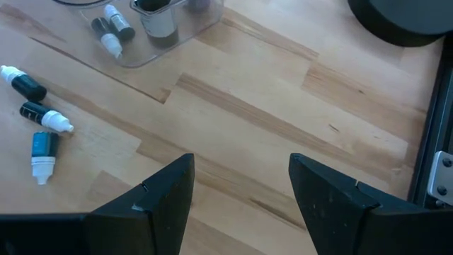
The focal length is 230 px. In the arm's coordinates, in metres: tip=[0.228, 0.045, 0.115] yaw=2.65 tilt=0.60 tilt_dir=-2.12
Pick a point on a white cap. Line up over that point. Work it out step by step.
White cap: at (43, 163)
Spot straight below the gripper: (231, 175)
Offset right in the image: about -0.174 m
Offset up in the image: about 0.009 m
Image right, in the arm's axes = (cos(yaw), sin(yaw)) = (cos(2.65), sin(2.65)) = (-0.882, 0.472)
Image up, in the arm's axes = (-sin(yaw), cos(yaw)) = (-0.472, -0.882)
Move = offset right * image right + offset up * image up = -0.174 * (-0.882, 0.472) + 0.009 * (-0.472, -0.882) = (0.149, -0.090) m
Target = tip + move = (0.228, 0.045) + (0.149, -0.090) = (0.377, -0.045) m
Distance to move = sqrt(0.149^2 + (-0.090)^2) = 0.174 m
Lined up before the move (within 0.02 m)? 0.174 >= 0.02, so no
